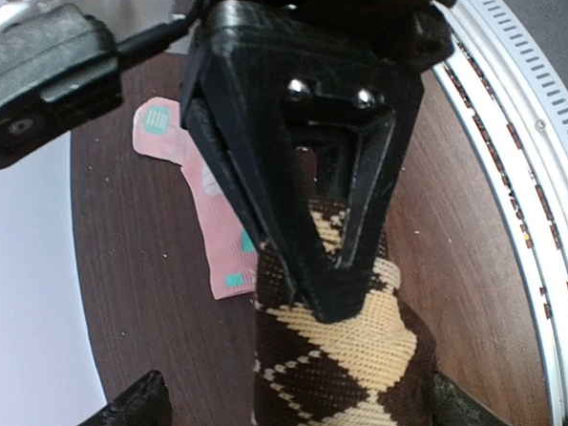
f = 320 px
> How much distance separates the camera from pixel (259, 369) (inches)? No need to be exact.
3in
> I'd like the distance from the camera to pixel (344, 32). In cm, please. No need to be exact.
8cm
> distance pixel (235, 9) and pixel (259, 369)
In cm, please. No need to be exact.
10cm
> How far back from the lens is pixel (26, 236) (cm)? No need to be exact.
52cm
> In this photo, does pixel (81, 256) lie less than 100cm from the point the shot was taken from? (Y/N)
Y
